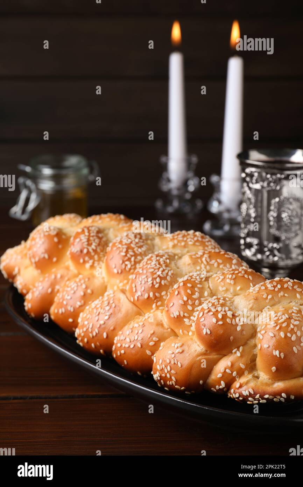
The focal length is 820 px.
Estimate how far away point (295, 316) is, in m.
0.622
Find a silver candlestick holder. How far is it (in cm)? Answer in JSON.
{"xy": [223, 210], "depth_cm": 90.7}
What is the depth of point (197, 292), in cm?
65.1
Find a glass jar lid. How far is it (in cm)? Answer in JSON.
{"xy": [58, 171], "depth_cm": 90.1}
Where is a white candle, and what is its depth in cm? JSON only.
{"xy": [232, 129], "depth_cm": 89.1}
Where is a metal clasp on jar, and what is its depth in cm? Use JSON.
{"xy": [24, 198], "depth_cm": 94.6}
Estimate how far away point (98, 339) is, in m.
0.667
